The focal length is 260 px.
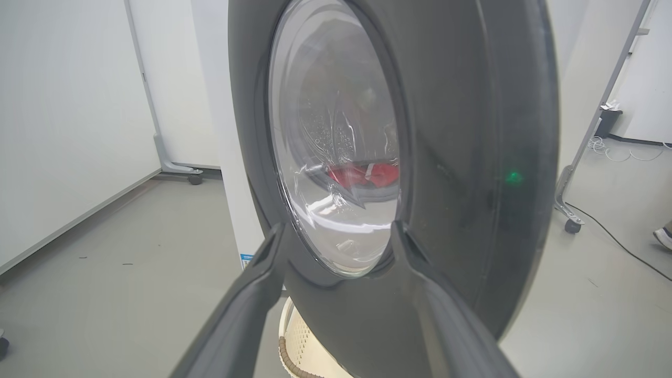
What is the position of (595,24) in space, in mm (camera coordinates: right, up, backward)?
(303, 183, -282)

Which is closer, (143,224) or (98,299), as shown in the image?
(98,299)

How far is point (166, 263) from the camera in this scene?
0.552m

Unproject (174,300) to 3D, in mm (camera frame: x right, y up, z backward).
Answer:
(-314, -232, -484)

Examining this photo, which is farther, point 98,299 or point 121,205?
point 121,205

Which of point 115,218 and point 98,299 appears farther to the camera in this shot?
point 115,218

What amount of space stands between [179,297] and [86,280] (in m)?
0.198

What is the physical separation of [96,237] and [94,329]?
0.839 ft

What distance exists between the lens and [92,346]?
1.287 feet

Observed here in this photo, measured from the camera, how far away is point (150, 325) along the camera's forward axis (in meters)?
0.437

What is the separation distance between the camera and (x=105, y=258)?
538 mm

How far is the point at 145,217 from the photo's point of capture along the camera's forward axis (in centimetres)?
66.1

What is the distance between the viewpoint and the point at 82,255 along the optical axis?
534 millimetres

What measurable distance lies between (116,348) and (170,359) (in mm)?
94

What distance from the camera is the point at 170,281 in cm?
51.7

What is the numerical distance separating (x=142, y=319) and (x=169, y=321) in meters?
0.049

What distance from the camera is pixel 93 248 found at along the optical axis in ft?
1.824

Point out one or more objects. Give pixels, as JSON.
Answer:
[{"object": "door", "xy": [472, 158]}]
